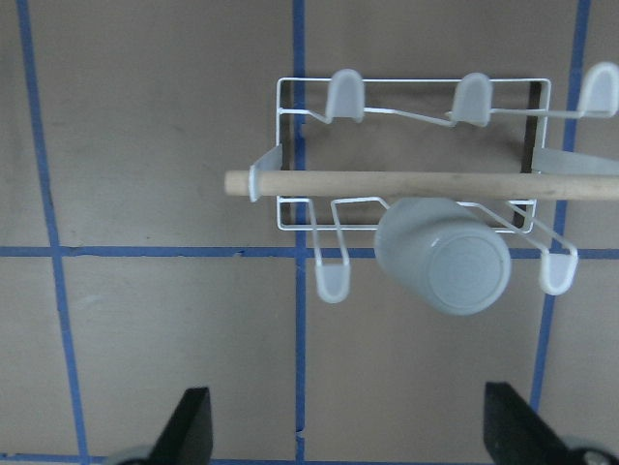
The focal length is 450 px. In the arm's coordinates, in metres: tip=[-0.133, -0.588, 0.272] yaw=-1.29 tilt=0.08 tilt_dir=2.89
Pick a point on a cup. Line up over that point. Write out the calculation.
Cup: at (432, 246)
Spot straight below the gripper: (338, 294)
Gap right in the image ≈ 0.055 m
Gap up in the image ≈ 0.029 m
Image right, in the arm's axes = (cos(yaw), sin(yaw)) = (cos(-1.29), sin(-1.29)) = (0.277, -0.961)
Image up, in the arm's axes = (-sin(yaw), cos(yaw)) = (0.961, 0.277)
Move = gap right · image right + gap up · image up = 0.055 · (0.277, -0.961) + 0.029 · (0.961, 0.277) = (0.043, -0.045) m
Target = tip + move = (-0.133, -0.588) + (0.043, -0.045) = (-0.090, -0.633) m
Distance to move = √(0.043² + (-0.045)²) = 0.062 m
Lined up to begin with (within 0.02 m)? 0.062 ≥ 0.02, so no
